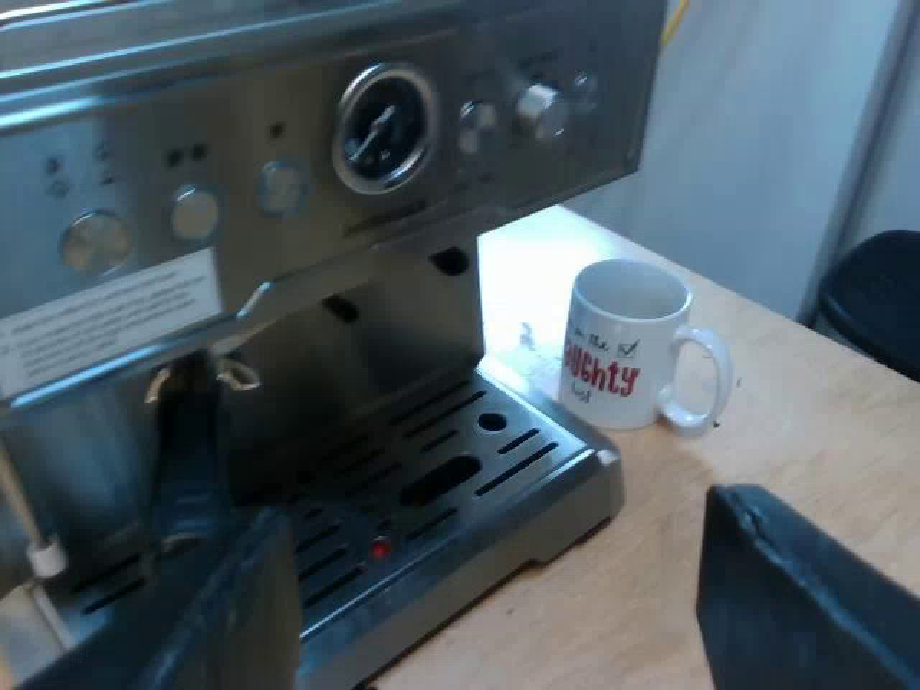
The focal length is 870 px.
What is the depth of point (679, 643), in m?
0.47
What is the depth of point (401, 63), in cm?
29.0
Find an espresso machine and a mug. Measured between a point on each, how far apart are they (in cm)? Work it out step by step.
Espresso machine: pixel (216, 189), depth ≈ 26.5 cm
Mug: pixel (621, 352), depth ≈ 56.7 cm
Offset in the image plane ≈ 18.0 cm
Depth offset = 56.7 − 26.5 = 30.2 cm
Straight-line distance = √(offset in the image plane² + depth offset²) = √(18.0² + 30.2²) = 35.2 cm
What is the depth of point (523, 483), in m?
0.48
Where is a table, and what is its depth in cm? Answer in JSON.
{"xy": [818, 431], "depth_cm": 62.1}
